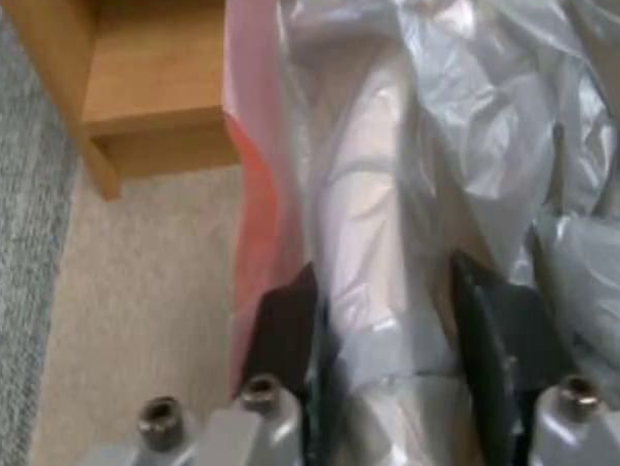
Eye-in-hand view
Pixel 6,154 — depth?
around 48.9 centimeters

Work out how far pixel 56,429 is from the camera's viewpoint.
around 36.8 centimeters

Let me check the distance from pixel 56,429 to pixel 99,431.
around 3.2 centimeters

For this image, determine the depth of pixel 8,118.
around 50.7 centimeters

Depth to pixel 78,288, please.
around 41.8 centimeters

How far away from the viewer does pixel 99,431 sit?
around 36.6 centimeters

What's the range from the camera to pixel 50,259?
around 43.5 centimeters

